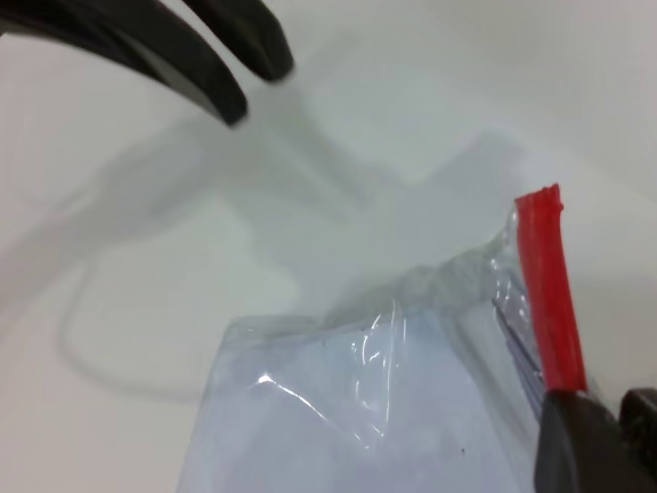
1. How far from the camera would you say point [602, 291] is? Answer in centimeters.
24.1 cm
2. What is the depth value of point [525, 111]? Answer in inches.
11.8 in
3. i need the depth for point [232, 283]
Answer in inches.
12.5 in
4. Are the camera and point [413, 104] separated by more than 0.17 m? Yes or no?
Yes
